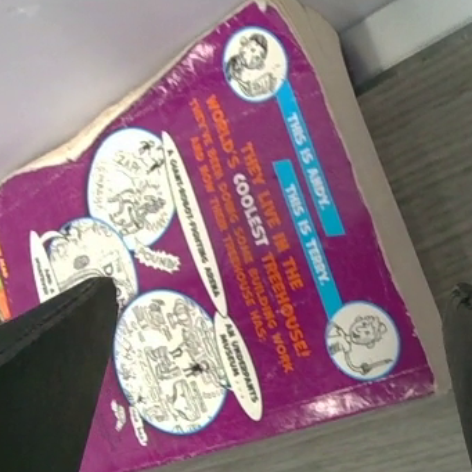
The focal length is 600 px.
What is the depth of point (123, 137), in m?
0.214
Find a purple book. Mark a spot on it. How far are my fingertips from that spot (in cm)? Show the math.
Where the fingertips would meet: at (275, 292), depth ≈ 14.9 cm
Purple book: at (211, 198), depth ≈ 19.6 cm
Forward = object depth − fingertip depth = 19.6 − 14.9 = 4.7 cm
Right of the fingertips ≈ -2.2 cm
Down from the fingertips ≈ -2.5 cm
Straight-line distance = √(forward² + right² + down²) = √(4.7² + (-2.2)² + (-2.5)²) = 5.8 cm
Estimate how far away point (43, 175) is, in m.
0.234
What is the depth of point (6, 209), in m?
0.244
